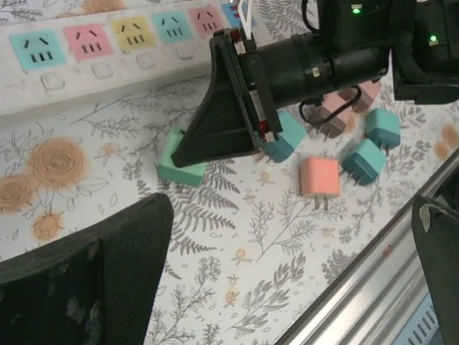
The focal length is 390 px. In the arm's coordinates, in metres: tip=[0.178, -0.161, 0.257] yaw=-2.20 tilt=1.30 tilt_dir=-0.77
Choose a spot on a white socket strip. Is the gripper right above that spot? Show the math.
White socket strip: pixel (50, 65)
Going straight down, the gripper lands at: (168, 267)
Gap right in the picture ≈ -0.128 m
Gap up in the picture ≈ 0.158 m
Picture right, in the arm's axes = (cos(yaw), sin(yaw)) = (cos(-2.20), sin(-2.20)) = (-0.589, -0.808)
Picture up, in the arm's axes = (-sin(yaw), cos(yaw)) = (0.808, -0.589)
Move = gap right × picture right + gap up × picture up = -0.128 × (-0.589, -0.808) + 0.158 × (0.808, -0.589) = (0.203, 0.010) m
Target = tip + move = (0.178, -0.161) + (0.203, 0.010) = (0.381, -0.151) m
Length of the move = √(0.203² + 0.010²) = 0.203 m
Lined up (within 0.02 m)? 0.203 ≥ 0.02, so no
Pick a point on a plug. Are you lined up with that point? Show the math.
Plug: pixel (364, 163)
Going straight down, the gripper lands at: (168, 267)
Gap right in the picture ≈ 0.213 m
Gap up in the picture ≈ 0.134 m
Picture right, in the arm's axes = (cos(yaw), sin(yaw)) = (cos(-2.20), sin(-2.20)) = (-0.589, -0.808)
Picture up, in the arm's axes = (-sin(yaw), cos(yaw)) = (0.808, -0.589)
Move = gap right × picture right + gap up × picture up = 0.213 × (-0.589, -0.808) + 0.134 × (0.808, -0.589) = (-0.017, -0.251) m
Target = tip + move = (0.178, -0.161) + (-0.017, -0.251) = (0.161, -0.412) m
Length of the move = √((-0.017)² + (-0.251)²) = 0.252 m
Lined up (within 0.02 m)? 0.252 ≥ 0.02, so no
